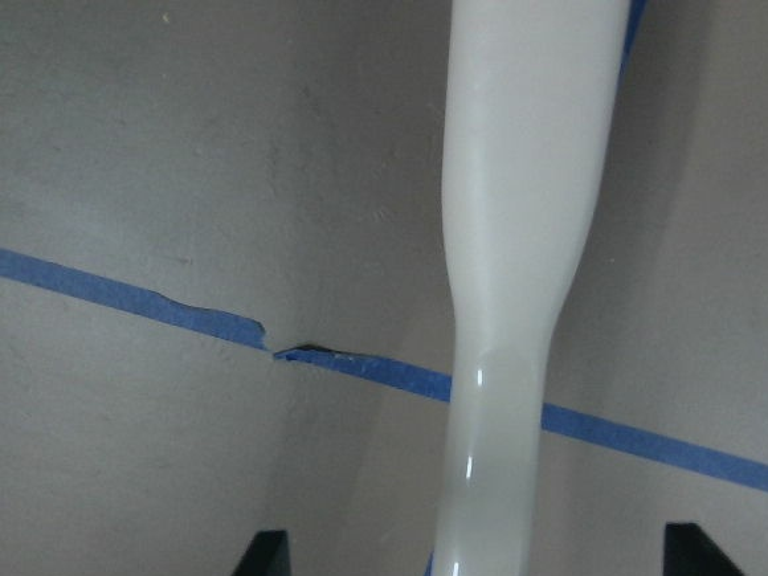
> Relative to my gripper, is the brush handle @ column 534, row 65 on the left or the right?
right
